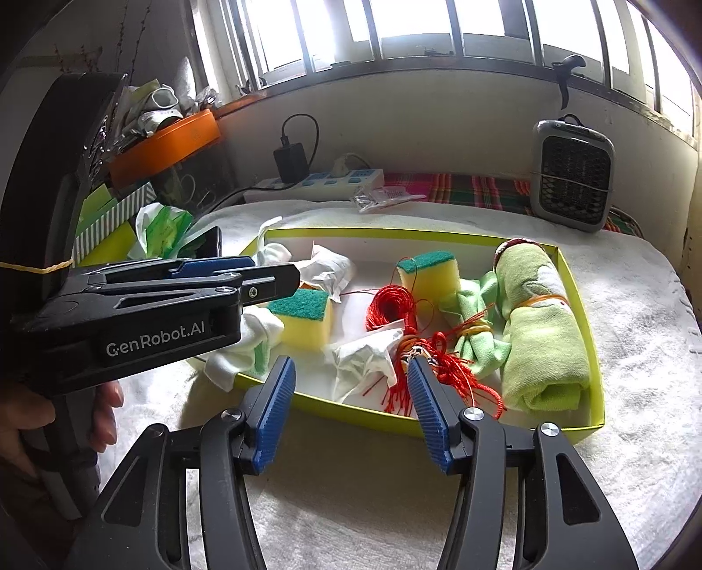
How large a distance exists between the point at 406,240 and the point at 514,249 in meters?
0.091

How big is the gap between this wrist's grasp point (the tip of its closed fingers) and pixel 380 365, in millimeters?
15

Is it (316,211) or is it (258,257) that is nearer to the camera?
(258,257)

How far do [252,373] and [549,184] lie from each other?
360mm

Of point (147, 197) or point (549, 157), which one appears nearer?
point (549, 157)

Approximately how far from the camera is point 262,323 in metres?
0.147

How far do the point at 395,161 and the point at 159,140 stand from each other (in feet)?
1.470

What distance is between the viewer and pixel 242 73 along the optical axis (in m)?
0.485

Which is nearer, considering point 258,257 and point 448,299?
point 448,299

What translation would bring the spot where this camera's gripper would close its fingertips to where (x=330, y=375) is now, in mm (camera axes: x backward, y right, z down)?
(-36, -13, 14)

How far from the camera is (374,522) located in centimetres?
10.0

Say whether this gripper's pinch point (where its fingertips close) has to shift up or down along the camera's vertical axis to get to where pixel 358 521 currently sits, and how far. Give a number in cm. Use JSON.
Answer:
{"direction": "down", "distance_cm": 8.0}

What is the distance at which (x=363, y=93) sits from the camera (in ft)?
1.241

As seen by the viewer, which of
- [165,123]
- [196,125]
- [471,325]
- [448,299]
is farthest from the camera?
[196,125]

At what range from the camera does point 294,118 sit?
451 millimetres

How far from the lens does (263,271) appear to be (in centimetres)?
13.0

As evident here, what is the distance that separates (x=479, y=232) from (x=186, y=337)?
27.1cm

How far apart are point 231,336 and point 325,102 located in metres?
0.496

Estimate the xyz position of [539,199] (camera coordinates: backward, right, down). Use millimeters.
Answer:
(-259, 235, -118)

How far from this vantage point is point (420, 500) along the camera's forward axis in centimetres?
10.5

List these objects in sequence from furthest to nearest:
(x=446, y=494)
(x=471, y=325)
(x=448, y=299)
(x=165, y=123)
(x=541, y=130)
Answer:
(x=165, y=123), (x=541, y=130), (x=448, y=299), (x=471, y=325), (x=446, y=494)

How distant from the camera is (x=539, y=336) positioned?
11.3 centimetres

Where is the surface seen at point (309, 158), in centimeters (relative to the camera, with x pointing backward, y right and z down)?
(-49.9, -8.1, -27.7)

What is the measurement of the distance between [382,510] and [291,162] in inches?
18.24

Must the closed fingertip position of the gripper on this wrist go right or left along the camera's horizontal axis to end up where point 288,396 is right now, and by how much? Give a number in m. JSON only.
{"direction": "left", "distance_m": 0.026}

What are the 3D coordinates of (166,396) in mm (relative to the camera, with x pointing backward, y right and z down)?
(-176, -153, 85)

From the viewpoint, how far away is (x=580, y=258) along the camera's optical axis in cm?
19.7
